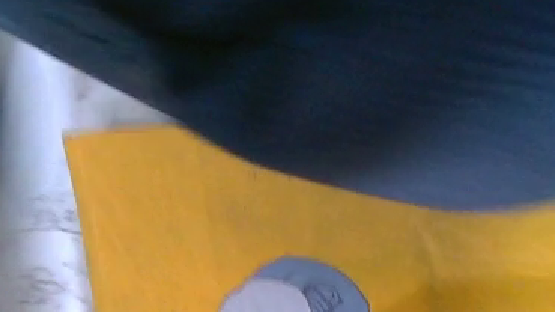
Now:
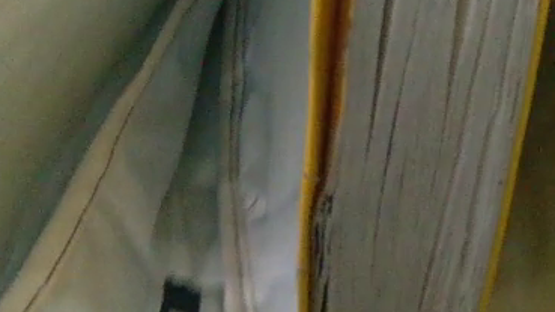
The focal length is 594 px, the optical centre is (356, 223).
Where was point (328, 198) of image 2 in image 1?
moved
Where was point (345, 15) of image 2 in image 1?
out of view
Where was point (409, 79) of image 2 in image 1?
out of view
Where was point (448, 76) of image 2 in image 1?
out of view
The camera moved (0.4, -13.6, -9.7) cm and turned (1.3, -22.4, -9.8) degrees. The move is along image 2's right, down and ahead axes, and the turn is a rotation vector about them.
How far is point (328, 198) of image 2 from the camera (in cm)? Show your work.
Same point in image 1: it moved, so can't triangulate
Depth ≈ 5.9 cm
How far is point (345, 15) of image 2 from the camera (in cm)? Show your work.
Same point in image 1: out of view, so can't triangulate
Depth ≈ 5.6 cm
